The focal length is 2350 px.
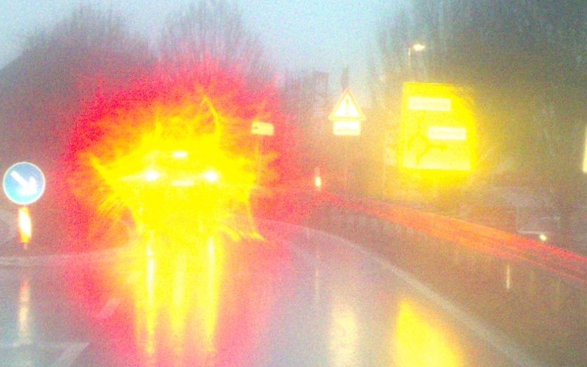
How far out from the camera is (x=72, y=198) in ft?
110

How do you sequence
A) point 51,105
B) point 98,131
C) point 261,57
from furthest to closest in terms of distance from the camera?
point 261,57 → point 98,131 → point 51,105

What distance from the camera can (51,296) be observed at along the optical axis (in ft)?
110

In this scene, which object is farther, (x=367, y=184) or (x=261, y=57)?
(x=261, y=57)

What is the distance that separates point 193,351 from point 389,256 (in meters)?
13.6

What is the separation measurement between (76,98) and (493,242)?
14896 millimetres

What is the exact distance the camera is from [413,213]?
4644 centimetres

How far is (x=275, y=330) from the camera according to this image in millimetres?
64271

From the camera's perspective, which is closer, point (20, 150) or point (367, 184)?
point (20, 150)

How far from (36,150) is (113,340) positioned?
290cm

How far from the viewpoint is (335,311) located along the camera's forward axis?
2108 inches

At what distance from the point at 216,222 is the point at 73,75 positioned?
22479 mm

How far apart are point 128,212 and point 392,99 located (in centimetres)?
1583

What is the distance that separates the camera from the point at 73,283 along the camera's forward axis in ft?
109

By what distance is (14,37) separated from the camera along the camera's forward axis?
33.0m

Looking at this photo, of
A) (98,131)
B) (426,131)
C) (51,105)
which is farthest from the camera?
(426,131)

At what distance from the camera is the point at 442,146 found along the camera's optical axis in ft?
153

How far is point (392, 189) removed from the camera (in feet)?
175

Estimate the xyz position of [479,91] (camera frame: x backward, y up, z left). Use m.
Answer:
(-46.51, 1.81, -3.68)

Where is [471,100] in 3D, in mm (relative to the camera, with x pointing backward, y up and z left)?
(-46527, 1631, -3540)

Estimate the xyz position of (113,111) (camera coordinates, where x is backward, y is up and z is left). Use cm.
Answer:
(-3343, 101, 256)

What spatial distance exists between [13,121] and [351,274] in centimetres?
2123
